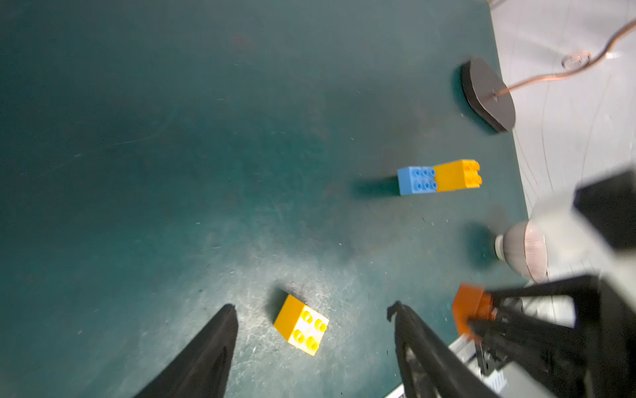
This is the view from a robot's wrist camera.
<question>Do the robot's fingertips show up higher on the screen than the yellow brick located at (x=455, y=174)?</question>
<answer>No</answer>
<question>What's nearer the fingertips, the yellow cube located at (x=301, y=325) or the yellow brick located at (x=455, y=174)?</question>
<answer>The yellow cube</answer>
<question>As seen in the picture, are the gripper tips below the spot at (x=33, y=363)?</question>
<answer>No</answer>
